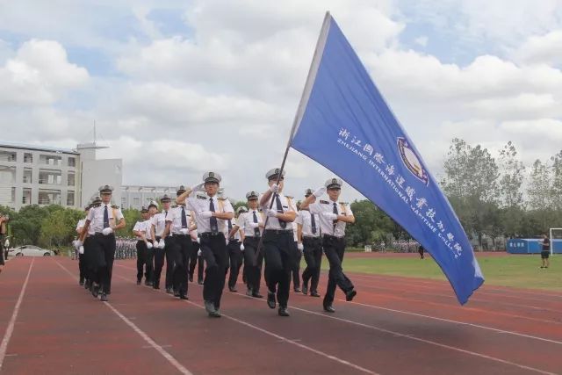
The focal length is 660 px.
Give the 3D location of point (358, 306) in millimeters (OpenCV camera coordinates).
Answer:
(1308, 2010, 11070)

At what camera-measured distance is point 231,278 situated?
585 inches

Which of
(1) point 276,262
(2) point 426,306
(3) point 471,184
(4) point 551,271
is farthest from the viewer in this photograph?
(3) point 471,184

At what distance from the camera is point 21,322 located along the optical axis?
895cm

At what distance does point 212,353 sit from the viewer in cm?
654

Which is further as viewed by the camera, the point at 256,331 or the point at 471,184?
the point at 471,184

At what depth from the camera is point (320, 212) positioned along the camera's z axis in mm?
10203

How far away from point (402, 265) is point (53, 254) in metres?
44.0

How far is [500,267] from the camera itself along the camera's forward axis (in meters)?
28.8

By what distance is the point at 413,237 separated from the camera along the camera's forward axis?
7516 mm

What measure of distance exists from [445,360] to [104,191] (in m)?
7.75

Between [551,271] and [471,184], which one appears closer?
[551,271]

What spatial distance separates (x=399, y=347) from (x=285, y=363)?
1500 mm

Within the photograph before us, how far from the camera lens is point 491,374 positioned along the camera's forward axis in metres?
5.66

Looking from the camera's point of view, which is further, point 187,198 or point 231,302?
point 231,302

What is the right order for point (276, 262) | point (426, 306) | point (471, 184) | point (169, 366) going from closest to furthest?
point (169, 366) < point (276, 262) < point (426, 306) < point (471, 184)

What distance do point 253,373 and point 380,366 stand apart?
118cm

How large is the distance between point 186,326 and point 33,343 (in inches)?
78.2

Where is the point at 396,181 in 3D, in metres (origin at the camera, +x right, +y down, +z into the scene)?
(1.35, -0.07, 7.68)

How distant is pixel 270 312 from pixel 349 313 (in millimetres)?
1210

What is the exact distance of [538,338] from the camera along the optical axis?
7734mm

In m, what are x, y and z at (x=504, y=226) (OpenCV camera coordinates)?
(26.58, 4.60, 78.25)

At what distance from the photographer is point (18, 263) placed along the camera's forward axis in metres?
35.8
